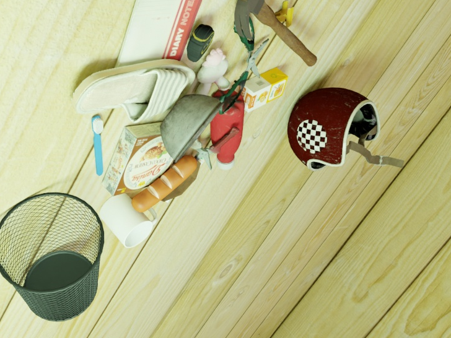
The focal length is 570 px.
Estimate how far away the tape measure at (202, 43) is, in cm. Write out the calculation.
Edges: (208, 25), (188, 60)
Physical size across the line of sight ≈ 7.1 cm
Size in the image = √((208 - 188)² + (60 - 25)²) = 40 px
Distance = focal length × physical size / size in the image = 570 × 7.1 / 40 = 101.2 cm
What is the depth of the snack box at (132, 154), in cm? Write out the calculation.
Edges: (135, 125), (135, 193)
Physical size across the line of sight ≈ 13.8 cm
Size in the image = 193 - 125 = 68 px
Distance = focal length × physical size / size in the image = 570 × 13.8 / 68 = 115.7 cm
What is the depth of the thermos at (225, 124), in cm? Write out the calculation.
Edges: (226, 90), (220, 166)
Physical size across the line of sight ≈ 17.1 cm
Size in the image = √((226 - 220)² + (166 - 90)²) = 76 px
Distance = focal length × physical size / size in the image = 570 × 17.1 / 76 = 128.2 cm
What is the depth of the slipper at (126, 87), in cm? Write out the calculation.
Edges: (74, 103), (194, 80)
Physical size across the line of sight ≈ 21.2 cm
Size in the image = √((194 - 74)² + (103 - 80)²) = 122 px
Distance = focal length × physical size / size in the image = 570 × 21.2 / 122 = 99.0 cm
